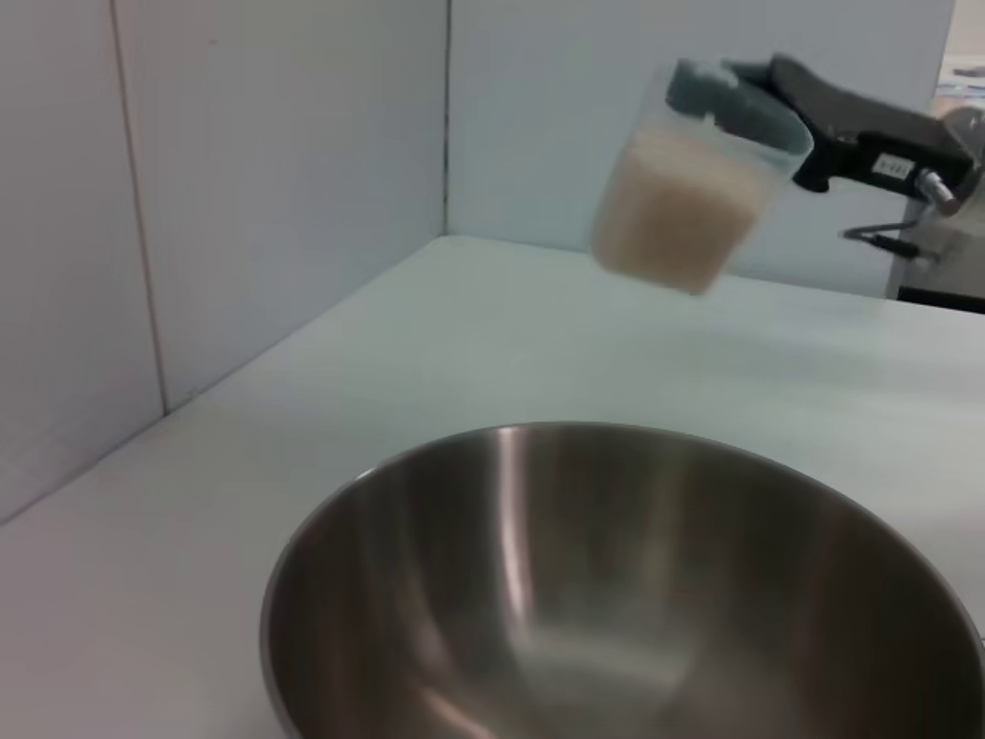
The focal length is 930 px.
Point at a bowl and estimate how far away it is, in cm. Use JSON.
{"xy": [539, 581], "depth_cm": 40.5}
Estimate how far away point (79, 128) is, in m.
0.459
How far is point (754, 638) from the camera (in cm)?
37.5
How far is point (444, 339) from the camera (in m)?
0.682
